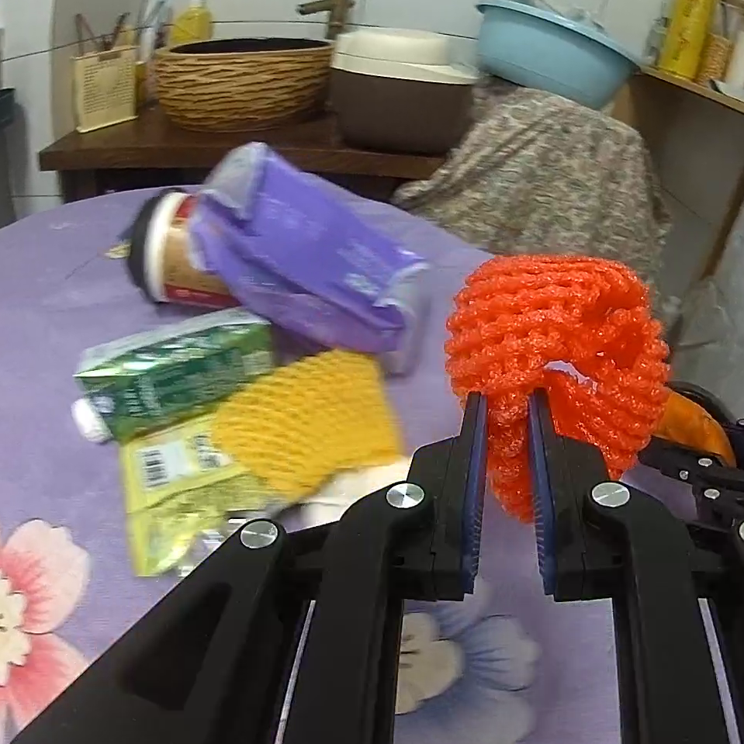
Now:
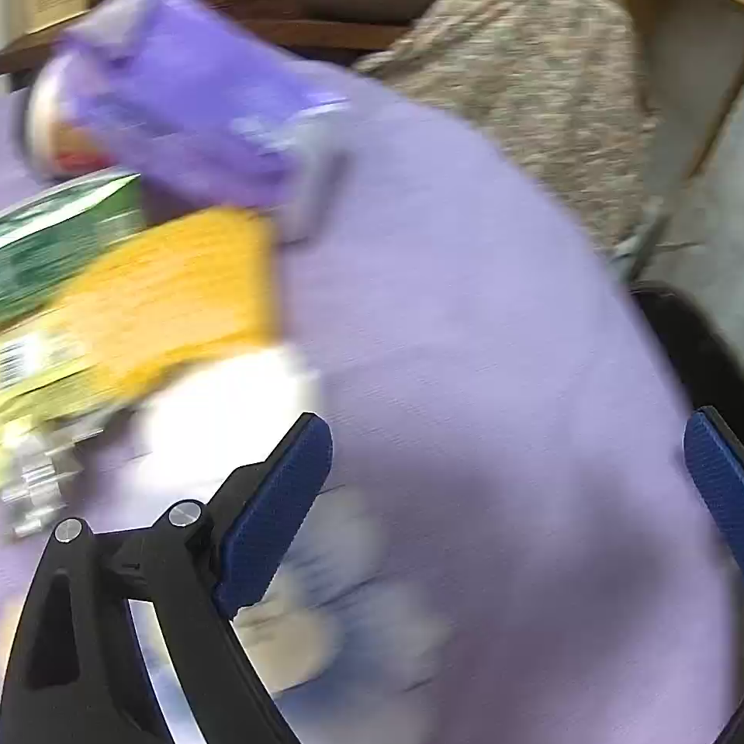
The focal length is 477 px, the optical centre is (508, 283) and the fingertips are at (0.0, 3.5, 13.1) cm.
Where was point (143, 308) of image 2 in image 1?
[287, 430]
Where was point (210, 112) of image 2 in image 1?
[325, 269]
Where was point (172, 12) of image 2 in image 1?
[277, 175]
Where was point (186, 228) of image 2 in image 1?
[312, 368]
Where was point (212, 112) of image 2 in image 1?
[327, 269]
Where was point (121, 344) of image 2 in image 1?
[274, 458]
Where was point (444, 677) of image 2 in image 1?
[539, 683]
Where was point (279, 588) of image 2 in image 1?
[421, 626]
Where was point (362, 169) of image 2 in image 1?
[440, 308]
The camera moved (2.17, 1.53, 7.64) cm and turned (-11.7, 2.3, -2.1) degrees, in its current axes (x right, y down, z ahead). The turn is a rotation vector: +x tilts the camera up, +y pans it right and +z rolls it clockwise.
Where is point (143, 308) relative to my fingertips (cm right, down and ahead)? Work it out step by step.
Same point in image 1: (287, 430)
Lens distortion: too large to triangulate
Depth by eye ≈ 13.8 cm
Right of the camera ≈ -13.5 cm
Down from the camera ≈ 0.9 cm
Offset = (right, down, depth) - fingertips = (-13.5, 0.9, 13.8) - (0.0, 3.5, 13.1) = (-13.5, -2.6, 0.7) cm
Between the fingers? no
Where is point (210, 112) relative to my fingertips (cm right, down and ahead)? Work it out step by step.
Same point in image 1: (325, 269)
Lens distortion: too large to triangulate
Depth by eye ≈ 19.0 cm
Right of the camera ≈ -14.7 cm
Down from the camera ≈ -8.4 cm
Offset = (right, down, depth) - fingertips = (-14.7, -8.4, 19.0) - (0.0, 3.5, 13.1) = (-14.7, -11.9, 5.9) cm
Between the fingers? no
